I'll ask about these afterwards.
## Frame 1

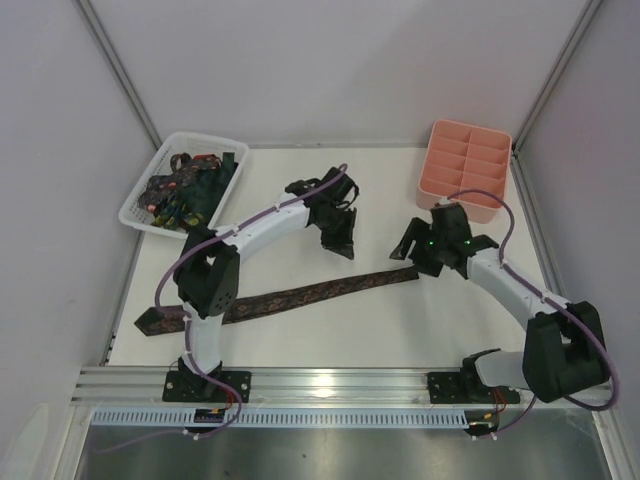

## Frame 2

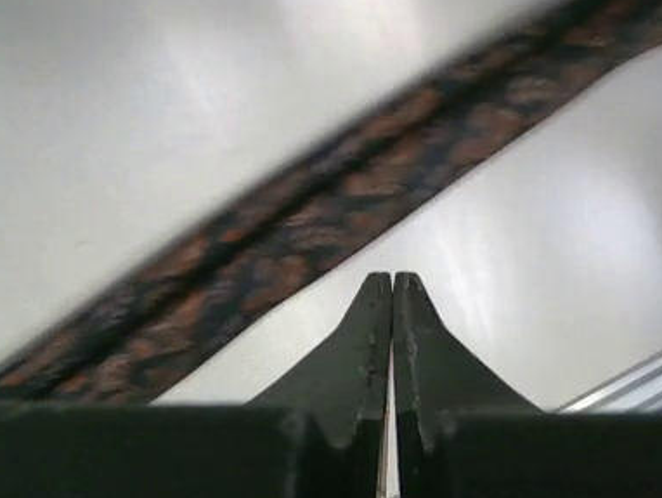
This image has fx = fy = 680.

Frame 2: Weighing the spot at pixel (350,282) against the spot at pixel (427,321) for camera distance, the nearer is the spot at pixel (427,321).
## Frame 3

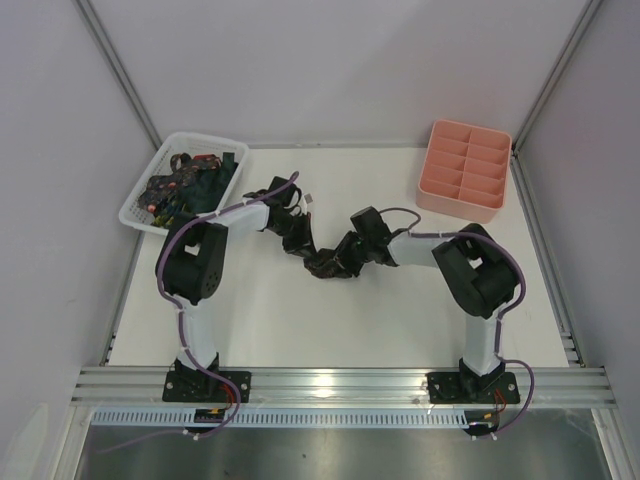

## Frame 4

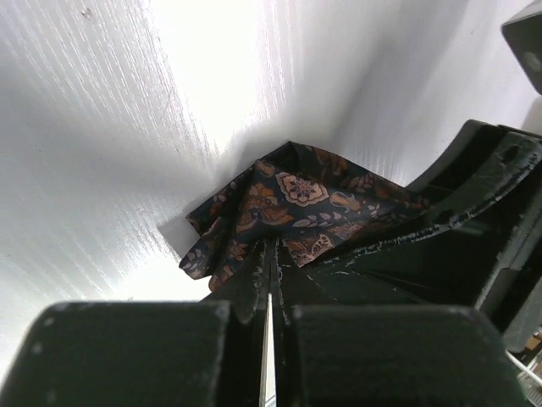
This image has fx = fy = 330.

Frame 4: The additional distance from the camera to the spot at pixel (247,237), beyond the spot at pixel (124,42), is 4.6 cm.
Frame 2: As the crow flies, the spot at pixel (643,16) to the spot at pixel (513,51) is 5.0 cm.
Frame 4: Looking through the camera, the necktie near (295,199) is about 13.4 cm away.
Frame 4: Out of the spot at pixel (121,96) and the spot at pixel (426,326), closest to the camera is the spot at pixel (426,326).
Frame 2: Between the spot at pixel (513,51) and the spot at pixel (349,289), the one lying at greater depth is the spot at pixel (349,289).
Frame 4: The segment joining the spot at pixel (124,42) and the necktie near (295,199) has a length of 7.9 cm.
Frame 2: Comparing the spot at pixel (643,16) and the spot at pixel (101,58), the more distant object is the spot at pixel (643,16).
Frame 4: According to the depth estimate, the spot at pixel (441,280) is 12.9 cm from the camera.
